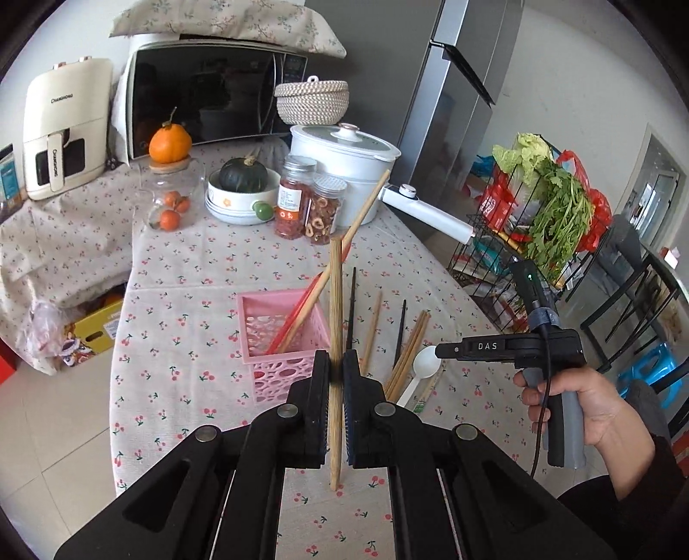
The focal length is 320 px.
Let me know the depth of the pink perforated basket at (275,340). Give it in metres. 0.261m
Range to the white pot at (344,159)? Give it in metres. 0.432m
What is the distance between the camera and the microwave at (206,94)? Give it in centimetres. 41.2cm
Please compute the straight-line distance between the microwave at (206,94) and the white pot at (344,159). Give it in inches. 14.2in
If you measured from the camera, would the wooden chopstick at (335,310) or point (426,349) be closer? The wooden chopstick at (335,310)
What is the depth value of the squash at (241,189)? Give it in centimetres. 45.0cm
